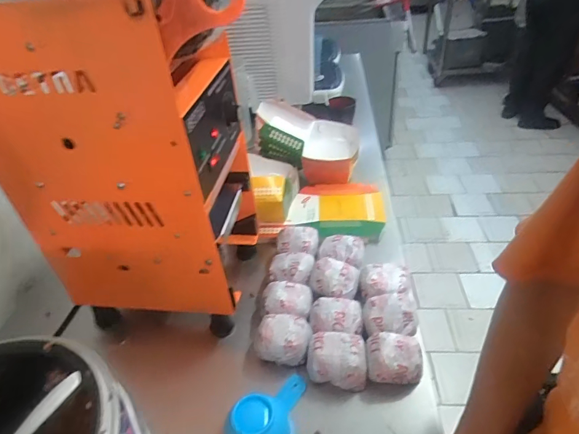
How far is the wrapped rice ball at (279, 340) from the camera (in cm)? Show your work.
Opposite edges: (253, 340), (310, 340)
Physical span ~ 8.4 cm
Apparent span = 310 - 253 = 57 px
Focal length ~ 400 px
Depth = focal length * physical span / apparent span = 400 * 8.4 / 57 = 58.9 cm
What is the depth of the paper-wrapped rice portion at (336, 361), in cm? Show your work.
Opposite edges: (306, 361), (366, 361)
Physical span ~ 8.4 cm
Apparent span = 366 - 306 = 60 px
Depth = focal length * physical span / apparent span = 400 * 8.4 / 60 = 56.0 cm
